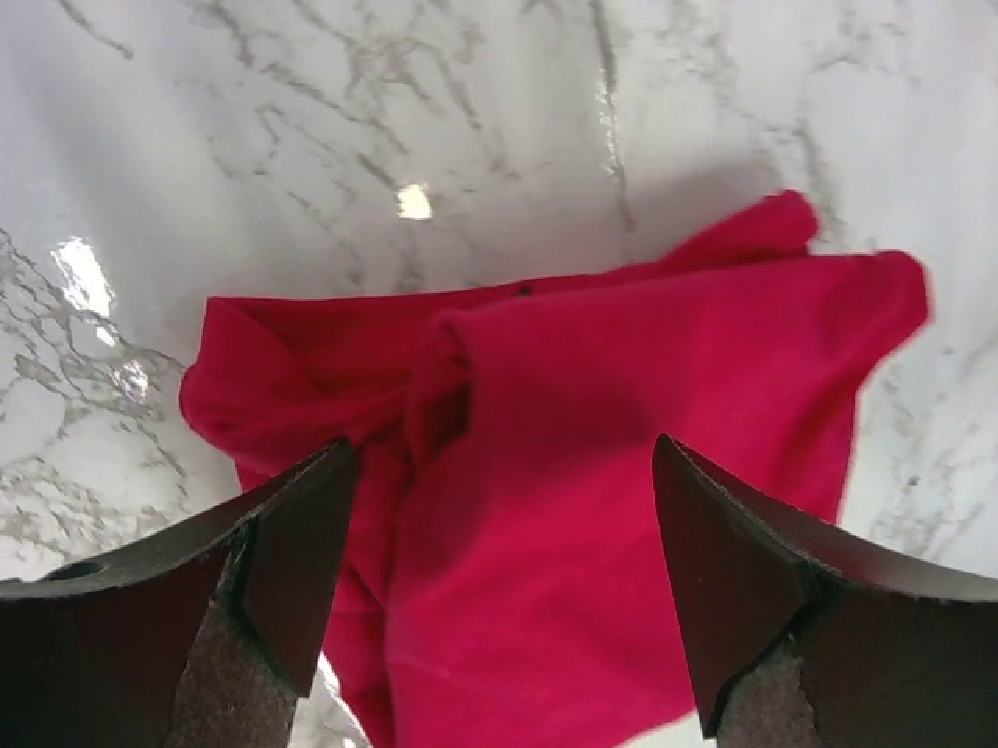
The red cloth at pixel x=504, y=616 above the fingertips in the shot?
No.
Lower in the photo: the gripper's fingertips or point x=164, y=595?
Point x=164, y=595.
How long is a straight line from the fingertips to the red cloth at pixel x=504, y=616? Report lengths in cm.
5.8 cm.
